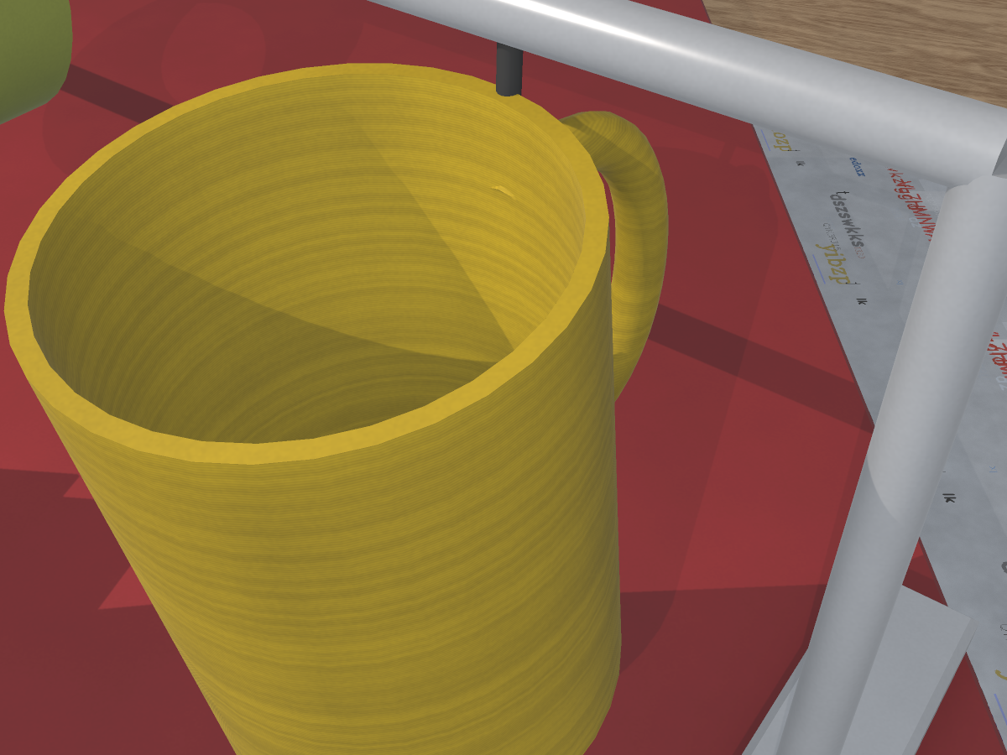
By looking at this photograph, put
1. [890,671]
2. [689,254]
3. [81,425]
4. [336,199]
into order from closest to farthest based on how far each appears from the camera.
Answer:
[81,425]
[336,199]
[890,671]
[689,254]

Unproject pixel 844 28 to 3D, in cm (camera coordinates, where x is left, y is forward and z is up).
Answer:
(-58.4, 204.0, 59.9)

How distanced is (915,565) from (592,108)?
0.260 metres

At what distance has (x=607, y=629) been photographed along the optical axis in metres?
0.204

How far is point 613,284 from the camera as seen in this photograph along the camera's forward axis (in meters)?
0.234

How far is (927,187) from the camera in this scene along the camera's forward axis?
1.974 meters

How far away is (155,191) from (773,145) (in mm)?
1995

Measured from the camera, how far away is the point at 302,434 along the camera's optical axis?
0.773 feet

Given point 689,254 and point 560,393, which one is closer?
point 560,393

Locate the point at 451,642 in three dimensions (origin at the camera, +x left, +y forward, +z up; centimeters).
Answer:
(0.7, 16.4, -3.7)

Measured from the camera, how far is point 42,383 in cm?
14.3

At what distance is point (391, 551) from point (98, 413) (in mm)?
38

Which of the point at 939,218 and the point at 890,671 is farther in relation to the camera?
the point at 890,671

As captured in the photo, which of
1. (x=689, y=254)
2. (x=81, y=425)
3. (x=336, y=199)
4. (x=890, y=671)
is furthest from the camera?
(x=689, y=254)

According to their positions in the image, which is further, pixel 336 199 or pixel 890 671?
pixel 890 671

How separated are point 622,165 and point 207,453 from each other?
98 millimetres

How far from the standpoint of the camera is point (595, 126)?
194 mm

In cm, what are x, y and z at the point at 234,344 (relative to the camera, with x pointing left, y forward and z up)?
(4.8, 21.1, 0.6)

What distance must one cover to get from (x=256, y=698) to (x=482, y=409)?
0.069 meters

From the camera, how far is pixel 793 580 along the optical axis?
0.304 meters

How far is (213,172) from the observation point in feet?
0.618

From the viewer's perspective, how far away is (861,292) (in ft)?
5.707

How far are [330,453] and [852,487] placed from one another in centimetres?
23.1
